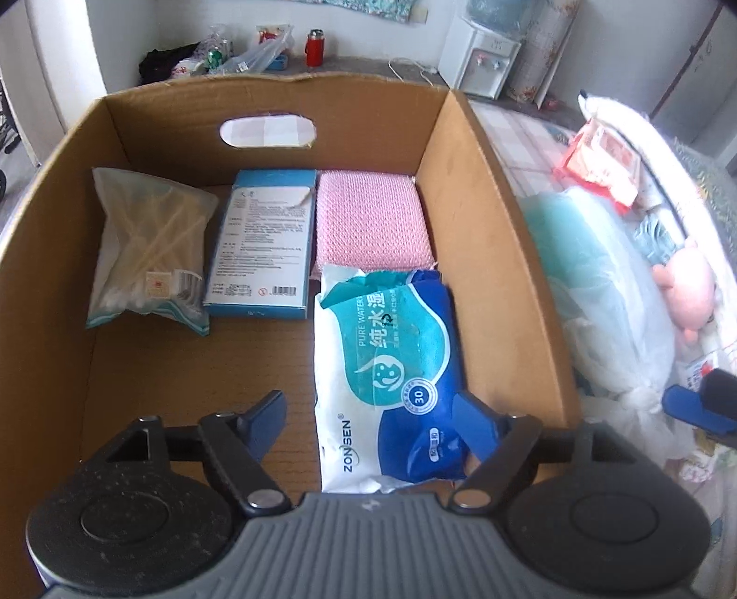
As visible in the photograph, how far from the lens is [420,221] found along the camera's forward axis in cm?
26.2

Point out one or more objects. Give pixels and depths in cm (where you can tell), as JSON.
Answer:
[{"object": "box", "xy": [507, 259], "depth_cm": 16.7}, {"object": "wipes", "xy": [390, 376], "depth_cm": 18.2}, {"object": "pink cloth", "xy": [374, 221], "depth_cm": 25.6}, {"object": "large plastic bag", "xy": [601, 277], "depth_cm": 18.7}, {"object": "pink plush toy", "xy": [689, 287]}, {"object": "blue carton", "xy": [264, 244], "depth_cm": 24.1}]

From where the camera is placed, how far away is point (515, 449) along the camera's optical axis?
78 millimetres

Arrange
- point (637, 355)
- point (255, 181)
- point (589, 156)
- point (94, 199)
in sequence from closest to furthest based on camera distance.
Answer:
1. point (637, 355)
2. point (94, 199)
3. point (255, 181)
4. point (589, 156)

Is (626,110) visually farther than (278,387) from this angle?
Yes

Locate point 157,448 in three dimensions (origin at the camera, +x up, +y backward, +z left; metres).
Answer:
(-0.037, -0.071, 0.053)

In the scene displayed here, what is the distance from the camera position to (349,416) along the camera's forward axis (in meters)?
0.17

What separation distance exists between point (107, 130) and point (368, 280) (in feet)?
0.81

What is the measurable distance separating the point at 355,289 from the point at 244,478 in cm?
14.9

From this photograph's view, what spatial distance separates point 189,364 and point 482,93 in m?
1.79

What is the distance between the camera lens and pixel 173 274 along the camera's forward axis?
0.20 m

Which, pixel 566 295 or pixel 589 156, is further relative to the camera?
pixel 589 156

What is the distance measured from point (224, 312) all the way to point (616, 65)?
2.38 metres

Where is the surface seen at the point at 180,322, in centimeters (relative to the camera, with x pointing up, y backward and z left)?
(-1.5, -23.0, 13.7)

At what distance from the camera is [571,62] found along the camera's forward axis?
1.39m

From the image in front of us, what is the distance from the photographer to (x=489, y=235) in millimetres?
184

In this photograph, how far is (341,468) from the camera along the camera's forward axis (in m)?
0.17

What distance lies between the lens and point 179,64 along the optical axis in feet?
3.66
